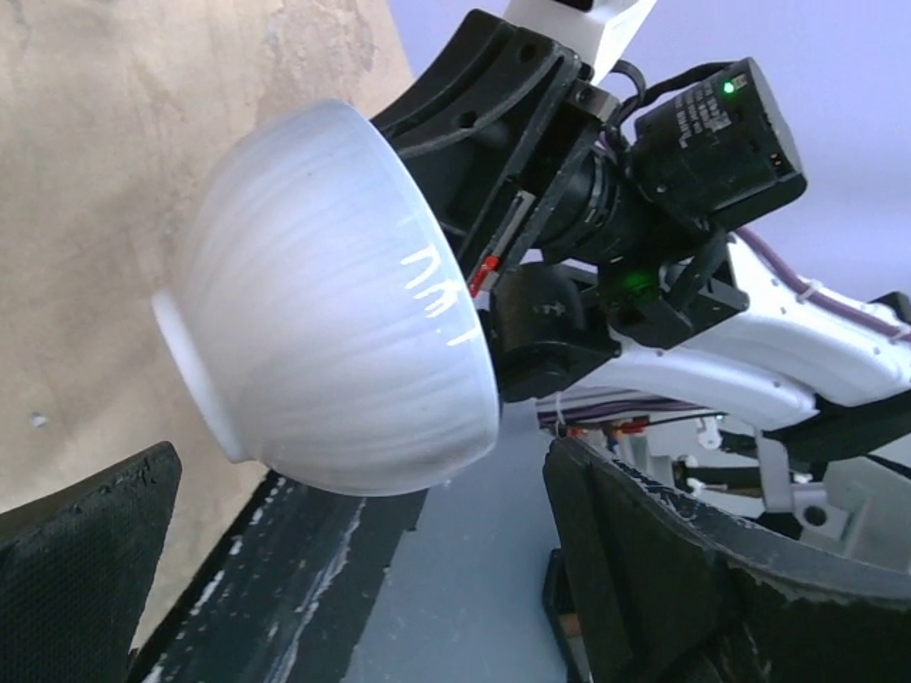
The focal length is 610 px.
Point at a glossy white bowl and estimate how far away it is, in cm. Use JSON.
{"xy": [318, 319], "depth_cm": 13.5}
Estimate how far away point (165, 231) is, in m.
0.29
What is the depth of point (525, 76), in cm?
21.8
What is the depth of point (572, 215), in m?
0.28
